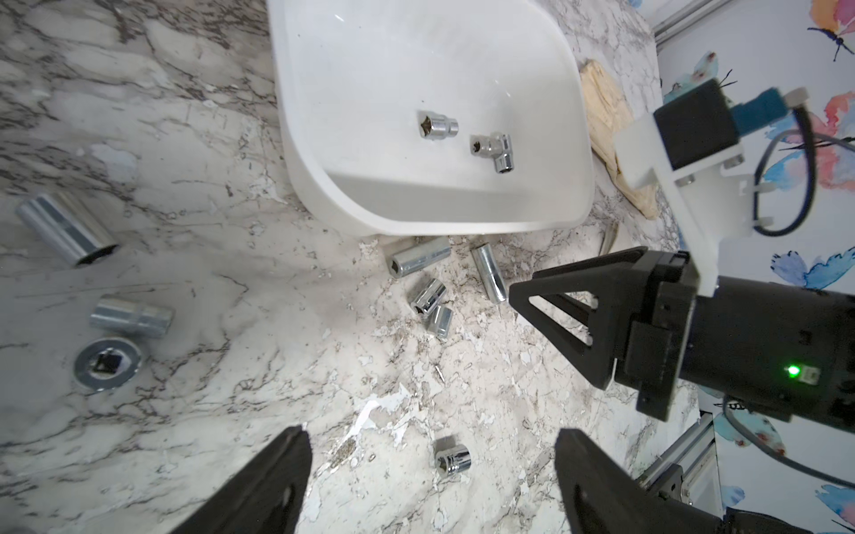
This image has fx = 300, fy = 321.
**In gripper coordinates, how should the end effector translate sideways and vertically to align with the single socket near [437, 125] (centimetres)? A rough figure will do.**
It's 1 cm to the right and 8 cm up in the gripper's frame.

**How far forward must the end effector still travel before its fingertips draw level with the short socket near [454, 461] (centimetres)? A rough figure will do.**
Roughly 7 cm.

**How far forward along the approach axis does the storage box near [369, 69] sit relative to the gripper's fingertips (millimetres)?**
189 mm forward.

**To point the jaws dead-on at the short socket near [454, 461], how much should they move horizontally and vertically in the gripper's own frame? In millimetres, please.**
The sideways and vertical offset from the gripper's axis to the short socket near [454, 461] is 16 mm to the right and 120 mm down.

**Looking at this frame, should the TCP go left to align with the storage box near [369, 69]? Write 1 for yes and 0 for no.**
1

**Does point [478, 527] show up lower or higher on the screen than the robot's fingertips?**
Point [478, 527] is lower in the image.

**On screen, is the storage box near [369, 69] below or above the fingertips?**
In the photo, the storage box near [369, 69] is above the fingertips.

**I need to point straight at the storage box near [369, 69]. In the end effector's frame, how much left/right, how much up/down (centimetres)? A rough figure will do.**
The in-plane displacement from the gripper axis to the storage box near [369, 69] amounts to 4 cm to the left and 11 cm up.

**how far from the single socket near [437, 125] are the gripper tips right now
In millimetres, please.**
Close to 209 mm.

